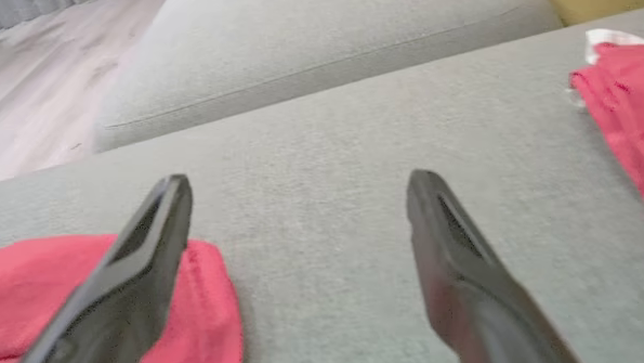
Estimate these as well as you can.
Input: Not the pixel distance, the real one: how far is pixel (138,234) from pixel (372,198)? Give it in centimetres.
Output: approximately 17.8 centimetres
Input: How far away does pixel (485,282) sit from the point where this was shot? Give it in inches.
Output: approximately 3.1 inches
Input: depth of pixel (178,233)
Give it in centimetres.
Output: approximately 9.5 centimetres
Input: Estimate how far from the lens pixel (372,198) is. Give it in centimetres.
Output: approximately 26.1 centimetres
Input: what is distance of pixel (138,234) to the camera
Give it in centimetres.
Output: approximately 9.2 centimetres
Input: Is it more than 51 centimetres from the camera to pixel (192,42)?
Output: yes
